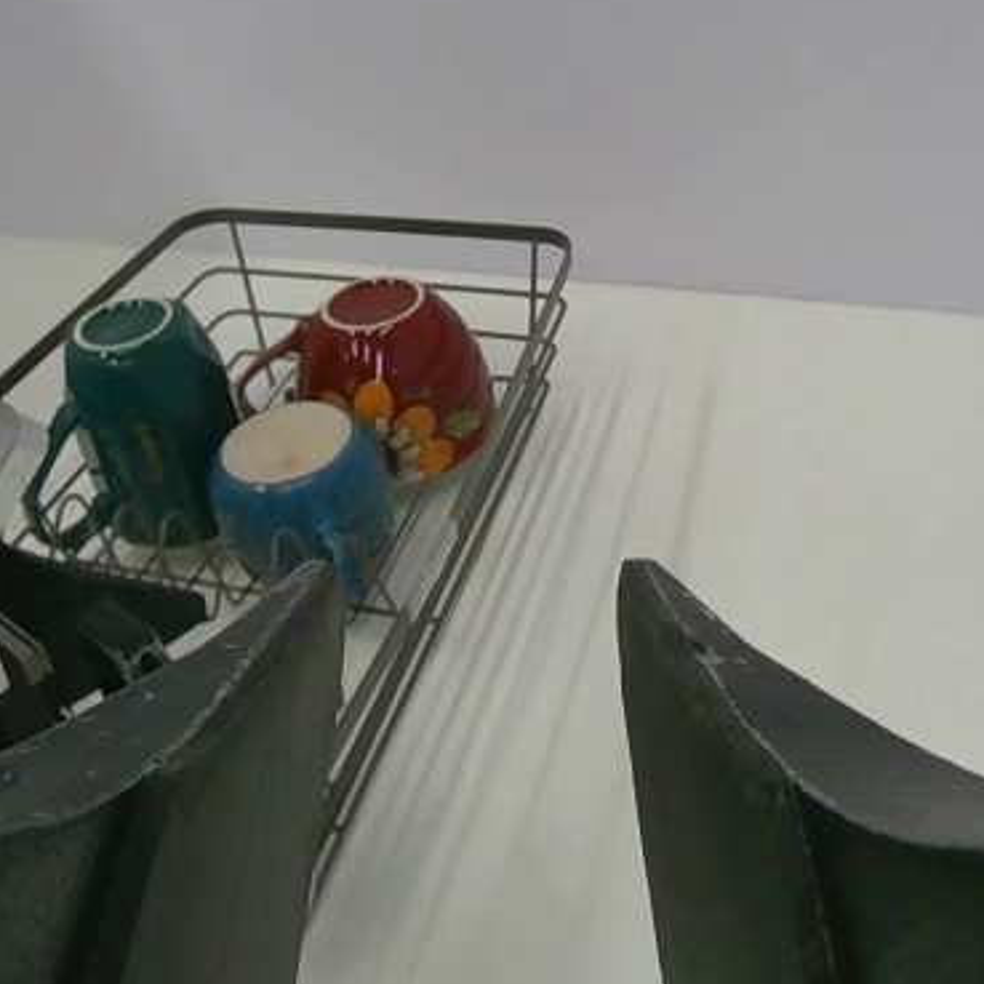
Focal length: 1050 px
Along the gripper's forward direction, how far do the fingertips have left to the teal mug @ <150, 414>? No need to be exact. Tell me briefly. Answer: About 24 cm, forward only.
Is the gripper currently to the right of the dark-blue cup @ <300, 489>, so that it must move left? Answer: Yes
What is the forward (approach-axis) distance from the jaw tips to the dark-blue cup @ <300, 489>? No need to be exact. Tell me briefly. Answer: Still 20 cm.
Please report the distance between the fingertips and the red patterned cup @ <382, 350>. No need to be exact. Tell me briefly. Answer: Looks like 39 cm.
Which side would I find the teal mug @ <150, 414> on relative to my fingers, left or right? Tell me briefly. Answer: The teal mug @ <150, 414>? left.
